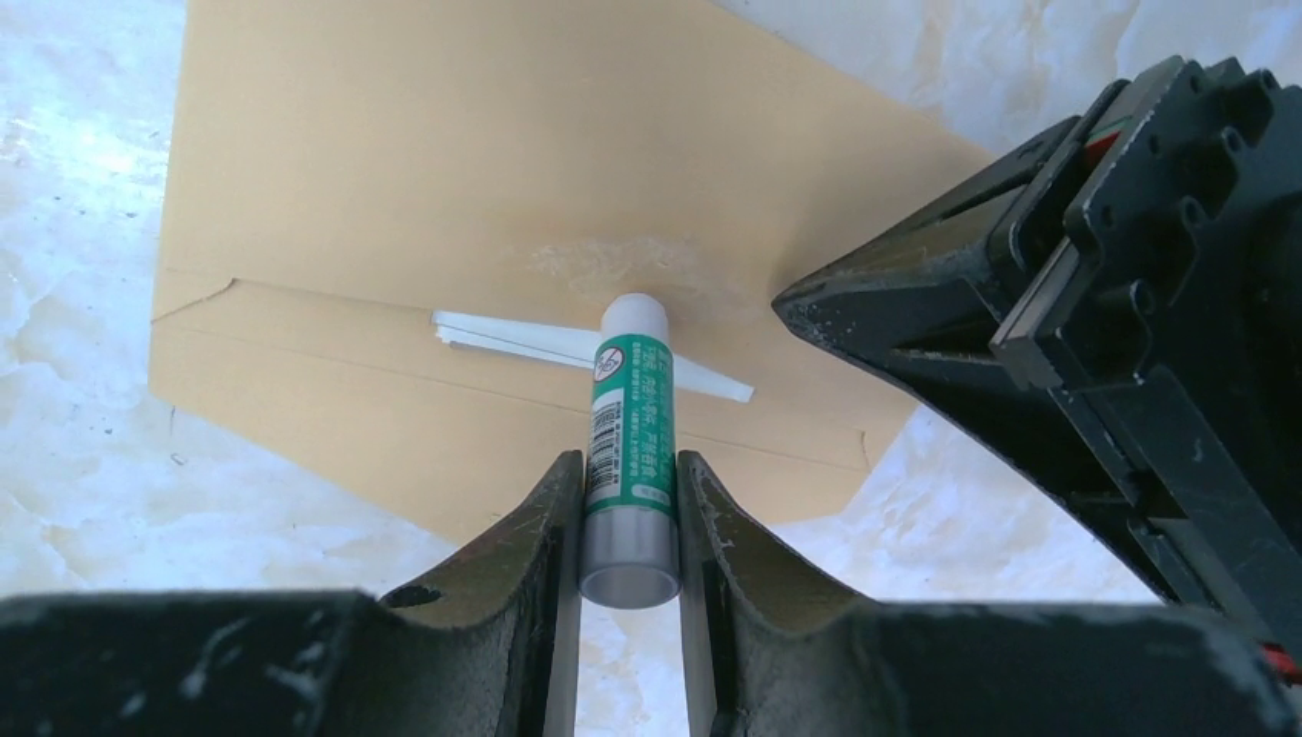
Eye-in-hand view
Q: From this photo, how wide is the glue stick?
A: about 0.7 inches
Q: Depth estimate for the glue stick, please.
A: about 4.1 inches
Q: Report the depth value at the envelope.
A: about 6.0 inches
